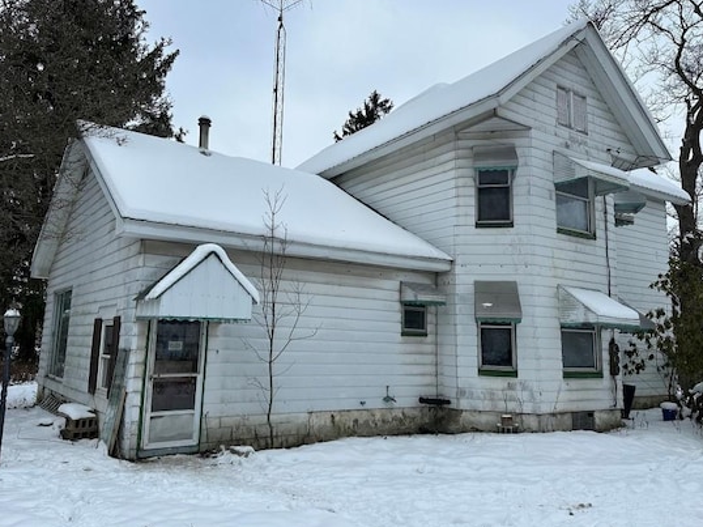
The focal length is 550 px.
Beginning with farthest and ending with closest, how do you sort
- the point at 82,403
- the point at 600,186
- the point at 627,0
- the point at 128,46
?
the point at 128,46
the point at 627,0
the point at 600,186
the point at 82,403

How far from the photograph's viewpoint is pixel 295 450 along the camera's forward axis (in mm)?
8410

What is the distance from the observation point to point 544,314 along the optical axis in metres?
10.4

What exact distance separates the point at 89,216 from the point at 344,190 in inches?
241

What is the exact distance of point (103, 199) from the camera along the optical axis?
32.3ft

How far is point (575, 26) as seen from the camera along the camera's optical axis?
1155 centimetres

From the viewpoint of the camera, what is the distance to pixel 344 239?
31.6ft

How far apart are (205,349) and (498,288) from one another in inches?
220

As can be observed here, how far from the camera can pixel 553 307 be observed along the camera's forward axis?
10.6 metres

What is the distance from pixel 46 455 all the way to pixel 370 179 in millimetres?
8799

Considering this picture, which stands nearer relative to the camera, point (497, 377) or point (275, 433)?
point (275, 433)

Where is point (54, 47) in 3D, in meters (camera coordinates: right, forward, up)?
(-8.45, 15.28, 6.13)

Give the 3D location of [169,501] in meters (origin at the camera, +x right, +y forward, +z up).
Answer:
(-1.84, 5.55, -2.40)

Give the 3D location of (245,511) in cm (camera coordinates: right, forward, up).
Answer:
(-102, 526, -237)

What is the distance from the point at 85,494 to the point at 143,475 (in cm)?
95

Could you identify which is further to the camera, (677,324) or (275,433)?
(677,324)

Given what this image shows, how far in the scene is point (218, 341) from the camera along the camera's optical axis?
8.41m

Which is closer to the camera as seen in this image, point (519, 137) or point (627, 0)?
point (519, 137)

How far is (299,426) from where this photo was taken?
29.9ft

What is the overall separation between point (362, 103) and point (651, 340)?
2396cm

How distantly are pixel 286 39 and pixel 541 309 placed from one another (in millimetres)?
12803

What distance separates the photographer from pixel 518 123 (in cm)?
1084

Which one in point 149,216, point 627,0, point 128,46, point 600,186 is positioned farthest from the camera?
point 128,46
